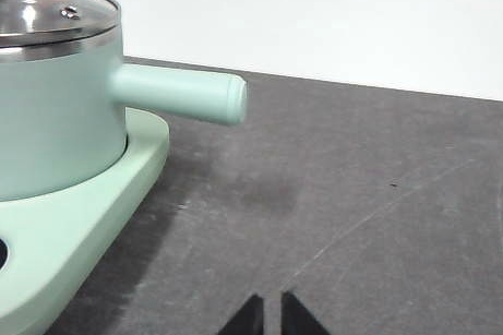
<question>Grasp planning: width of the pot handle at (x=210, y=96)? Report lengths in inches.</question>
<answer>around 1.1 inches</answer>
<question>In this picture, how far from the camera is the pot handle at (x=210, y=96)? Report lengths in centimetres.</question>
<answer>around 29.5 centimetres</answer>
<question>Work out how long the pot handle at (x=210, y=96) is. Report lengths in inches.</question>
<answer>around 3.3 inches</answer>
